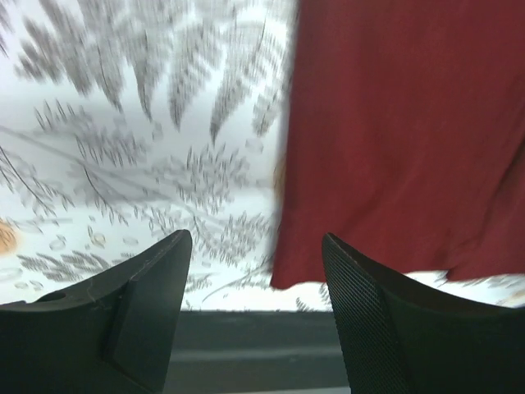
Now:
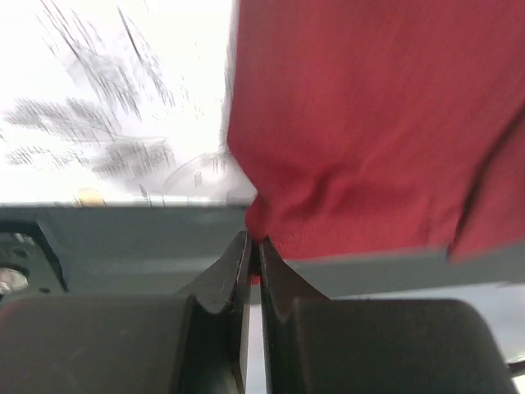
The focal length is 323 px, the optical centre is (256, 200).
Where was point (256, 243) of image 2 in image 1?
on the gripper
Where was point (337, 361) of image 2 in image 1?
on the gripper
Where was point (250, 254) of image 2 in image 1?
on the gripper
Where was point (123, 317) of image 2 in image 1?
on the gripper
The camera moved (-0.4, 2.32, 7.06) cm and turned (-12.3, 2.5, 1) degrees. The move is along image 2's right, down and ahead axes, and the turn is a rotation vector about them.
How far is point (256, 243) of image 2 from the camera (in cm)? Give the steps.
Same point in image 1: it moves with the camera, so can't triangulate
Depth by eye ≈ 12.5 cm
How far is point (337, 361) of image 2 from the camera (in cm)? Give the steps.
Same point in image 1: it moves with the camera, so can't triangulate
Depth by eye ≈ 2.9 cm
